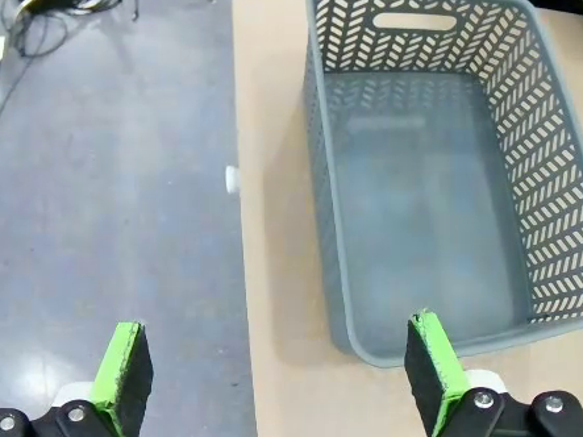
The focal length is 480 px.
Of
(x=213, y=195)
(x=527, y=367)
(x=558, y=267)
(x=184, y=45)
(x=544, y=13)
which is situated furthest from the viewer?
(x=184, y=45)

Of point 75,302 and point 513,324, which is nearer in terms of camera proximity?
point 513,324

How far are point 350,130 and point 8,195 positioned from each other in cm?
125.3

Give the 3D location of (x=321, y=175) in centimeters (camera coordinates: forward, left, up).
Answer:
(36.2, -2.3, 3.3)

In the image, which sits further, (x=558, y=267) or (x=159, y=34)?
(x=159, y=34)

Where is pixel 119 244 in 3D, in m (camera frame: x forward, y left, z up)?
(1.273, 0.482, -0.075)

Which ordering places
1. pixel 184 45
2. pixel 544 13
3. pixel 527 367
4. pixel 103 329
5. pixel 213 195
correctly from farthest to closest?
pixel 184 45 > pixel 213 195 > pixel 103 329 > pixel 544 13 > pixel 527 367

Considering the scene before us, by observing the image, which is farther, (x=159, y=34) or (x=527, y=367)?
(x=159, y=34)

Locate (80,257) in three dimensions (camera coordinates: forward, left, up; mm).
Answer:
(1254, 594, -114)

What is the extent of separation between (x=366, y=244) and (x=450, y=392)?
332 mm

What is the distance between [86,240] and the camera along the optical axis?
1.269 m

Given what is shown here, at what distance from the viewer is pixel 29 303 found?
120.4 cm

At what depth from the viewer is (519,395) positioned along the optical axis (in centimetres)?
40.0

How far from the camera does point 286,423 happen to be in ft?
1.249

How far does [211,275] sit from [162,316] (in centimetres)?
17.2

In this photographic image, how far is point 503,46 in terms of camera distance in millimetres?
432

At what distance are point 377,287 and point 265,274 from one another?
3.93 inches

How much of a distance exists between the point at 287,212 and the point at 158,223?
3.073 ft

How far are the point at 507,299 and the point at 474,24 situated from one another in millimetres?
270

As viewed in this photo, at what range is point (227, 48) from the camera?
58.62 inches

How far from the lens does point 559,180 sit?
1.221 ft

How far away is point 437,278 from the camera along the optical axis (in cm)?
42.4

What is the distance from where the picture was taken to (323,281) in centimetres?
40.8
